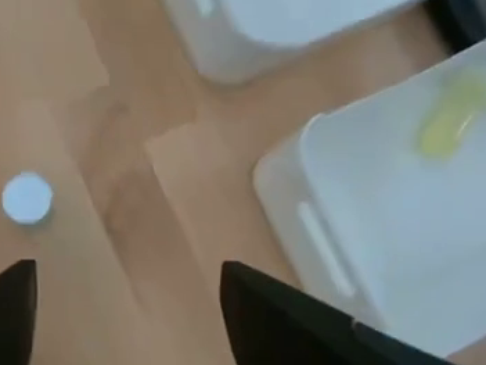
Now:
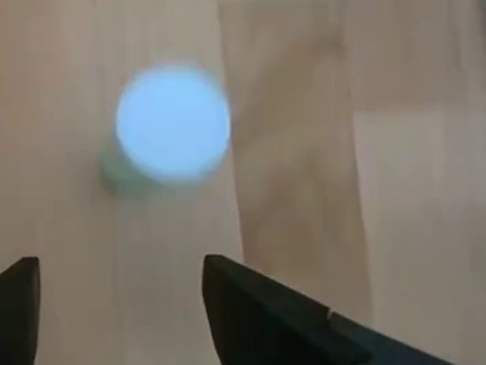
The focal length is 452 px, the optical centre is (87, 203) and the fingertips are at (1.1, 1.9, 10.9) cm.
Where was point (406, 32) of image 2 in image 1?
[157, 89]
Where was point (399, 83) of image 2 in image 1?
[163, 117]
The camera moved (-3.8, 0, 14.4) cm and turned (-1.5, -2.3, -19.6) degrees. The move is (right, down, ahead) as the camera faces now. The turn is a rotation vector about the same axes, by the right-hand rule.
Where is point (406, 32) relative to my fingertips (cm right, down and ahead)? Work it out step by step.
In image 1: (157, 89)
Lens distortion: small
Without the rotation = (157, 89) rotated by (1.5, 2.3, 19.6) degrees = (213, 109)
Parallax in x = 213 - 406 = -193 px
Pixels from centre = 213 - 87 = 126 px
Depth = (focal length * move right - pixels from centre * move ahead) / parallax = (452 * (-3.8) - 126 * 14.4) / (-193) = (-1717.6 - 1814.4) / (-193) = -3532 / (-193) = 18.3 cm
Right of the camera ~ 13.1 cm
Down from the camera ~ -7.0 cm
Offset = (right, down, depth) - fingertips = (13.1, -7.0, 18.3) - (1.1, 1.9, 10.9) = (12.0, -8.9, 7.4) cm
Between the fingers? no
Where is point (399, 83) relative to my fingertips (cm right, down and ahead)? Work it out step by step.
In image 1: (163, 117)
Lens distortion: small
Without the rotation = (163, 117) rotated by (1.5, 2.3, 19.6) degrees = (209, 138)
Parallax in x = 209 - 399 = -190 px
Pixels from centre = 209 - 87 = 122 px
Depth = (focal length * move right - pixels from centre * move ahead) / parallax = (452 * (-3.8) - 122 * 14.4) / (-190) = (-1717.6 - 1756.8) / (-190) = -3474.4 / (-190) = 18.3 cm
Right of the camera ~ 12.8 cm
Down from the camera ~ -4.9 cm
Offset = (right, down, depth) - fingertips = (12.8, -4.9, 18.3) - (1.1, 1.9, 10.9) = (11.7, -6.8, 7.4) cm
Between the fingers? no
